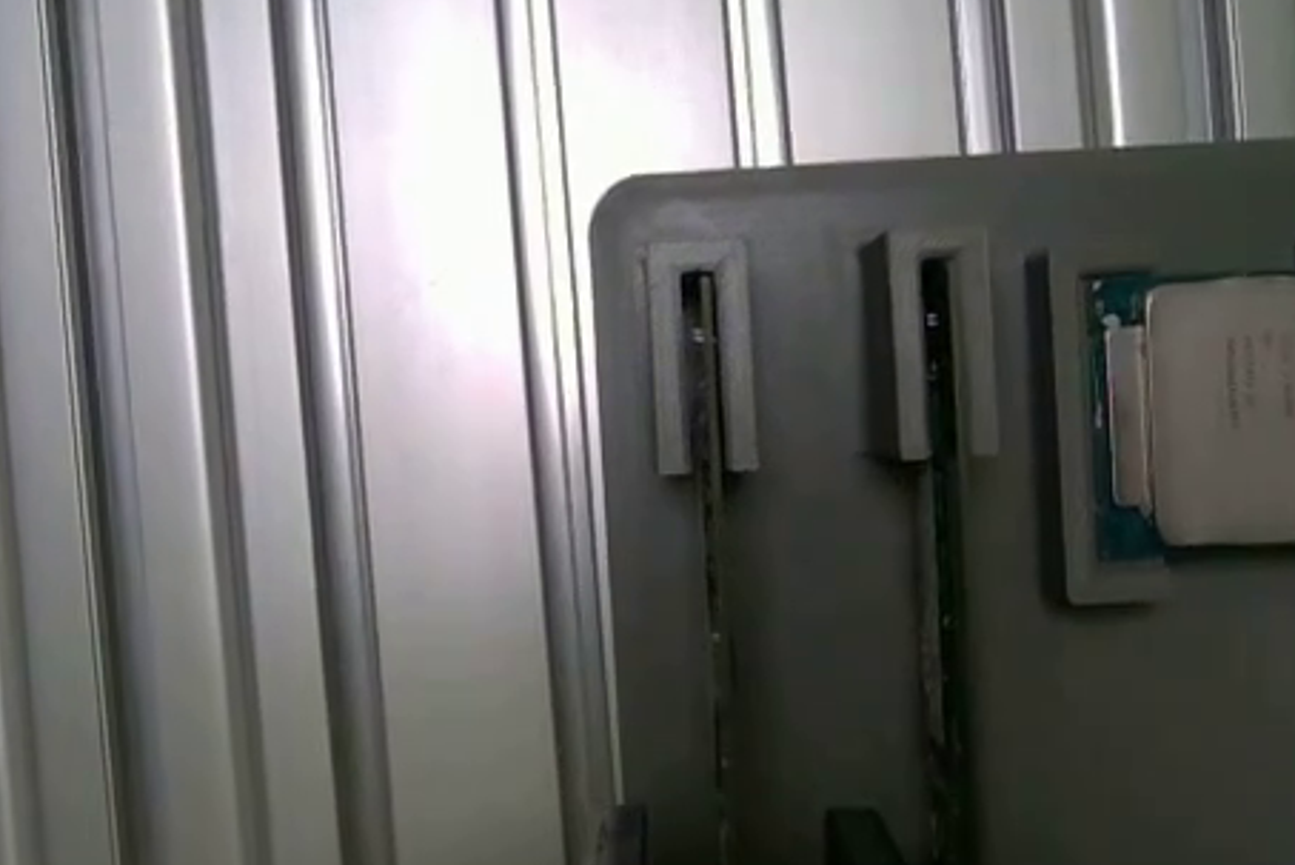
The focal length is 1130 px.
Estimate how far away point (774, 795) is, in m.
0.189
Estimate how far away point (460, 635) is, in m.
0.200
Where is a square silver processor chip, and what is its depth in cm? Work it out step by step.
Position in the image: (1265, 363)
Edges: (1262, 277), (1270, 542)
Size in pixels = sqrt((1270 - 1262)**2 + (542 - 277)**2) = 265 px
Real size ~ 4.2 cm
Distance = focal length * real size / size in pixels = 1130 * 4.2 / 265 = 17.9 cm
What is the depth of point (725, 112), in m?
0.198
